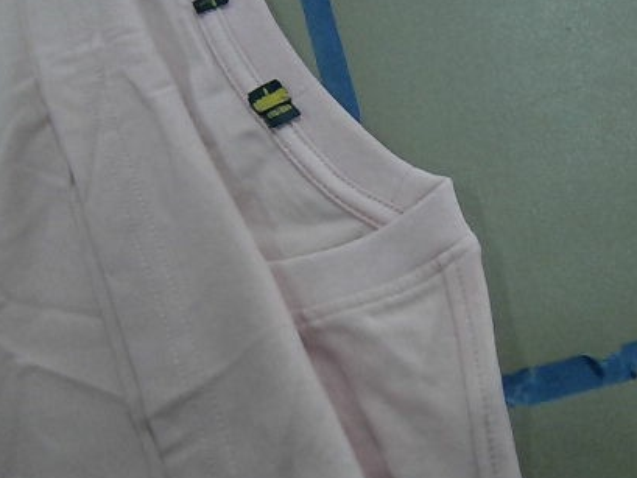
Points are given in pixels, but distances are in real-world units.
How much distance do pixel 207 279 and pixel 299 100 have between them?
0.219 ft

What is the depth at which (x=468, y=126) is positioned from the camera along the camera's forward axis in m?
0.227

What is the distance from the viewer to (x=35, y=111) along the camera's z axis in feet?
0.871

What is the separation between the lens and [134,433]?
21.9cm

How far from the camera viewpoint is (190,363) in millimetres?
222

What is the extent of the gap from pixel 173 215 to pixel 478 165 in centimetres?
9.9

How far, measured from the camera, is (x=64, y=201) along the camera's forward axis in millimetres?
250

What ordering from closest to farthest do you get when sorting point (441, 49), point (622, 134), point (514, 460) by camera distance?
point (514, 460) → point (622, 134) → point (441, 49)

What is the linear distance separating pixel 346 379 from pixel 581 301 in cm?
7.2

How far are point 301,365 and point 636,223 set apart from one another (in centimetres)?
10.7

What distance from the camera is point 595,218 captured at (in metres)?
0.208

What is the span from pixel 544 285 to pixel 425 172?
51 mm

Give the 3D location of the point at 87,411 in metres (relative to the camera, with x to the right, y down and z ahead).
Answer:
(-0.068, 0.051, 0.224)

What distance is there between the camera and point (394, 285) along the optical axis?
215 mm

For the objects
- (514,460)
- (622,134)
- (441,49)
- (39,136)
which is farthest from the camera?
(39,136)

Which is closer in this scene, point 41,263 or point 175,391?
point 175,391

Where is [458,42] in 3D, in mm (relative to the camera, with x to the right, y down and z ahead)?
(47, -66, 237)

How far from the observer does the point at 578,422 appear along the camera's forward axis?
19.2 cm

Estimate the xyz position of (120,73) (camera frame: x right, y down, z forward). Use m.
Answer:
(-0.069, -0.058, 0.262)

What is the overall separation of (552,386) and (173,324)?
114 mm

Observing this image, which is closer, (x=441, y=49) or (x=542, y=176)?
(x=542, y=176)

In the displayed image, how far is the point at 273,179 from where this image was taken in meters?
0.236
